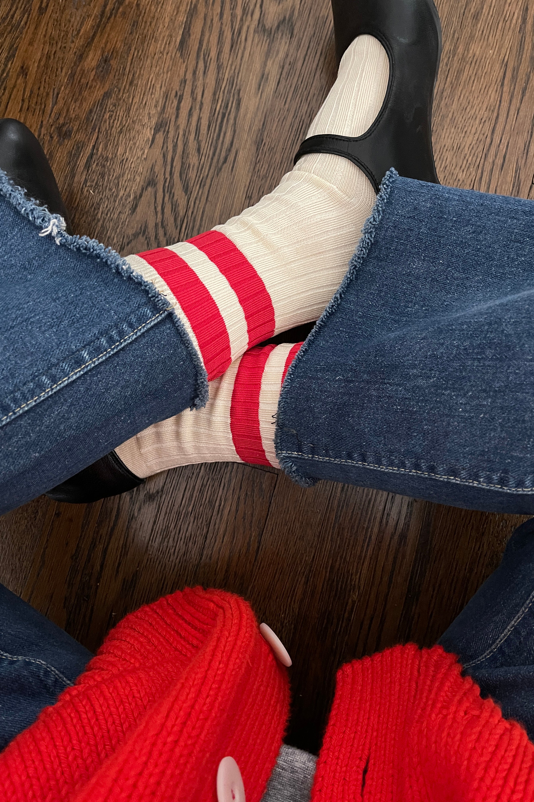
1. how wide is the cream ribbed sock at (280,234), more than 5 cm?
yes
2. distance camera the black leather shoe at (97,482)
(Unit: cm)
42.0 cm
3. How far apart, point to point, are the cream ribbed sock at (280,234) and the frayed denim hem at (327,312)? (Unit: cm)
7.6 cm
